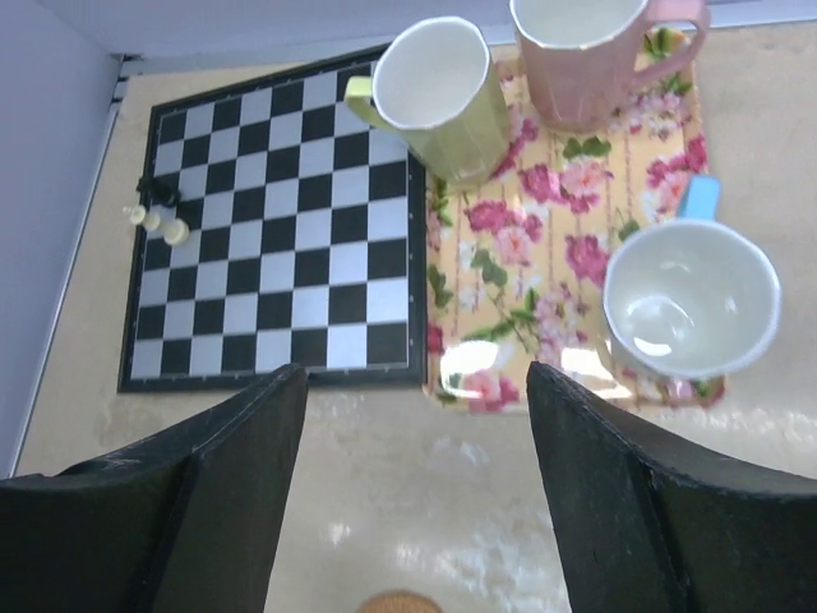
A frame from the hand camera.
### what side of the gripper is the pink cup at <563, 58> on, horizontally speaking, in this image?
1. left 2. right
2

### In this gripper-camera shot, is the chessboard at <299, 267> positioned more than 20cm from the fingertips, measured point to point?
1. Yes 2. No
1

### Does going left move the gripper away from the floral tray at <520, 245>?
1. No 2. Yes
2

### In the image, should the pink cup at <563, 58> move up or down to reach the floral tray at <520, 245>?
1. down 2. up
1

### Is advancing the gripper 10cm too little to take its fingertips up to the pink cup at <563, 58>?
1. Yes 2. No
1

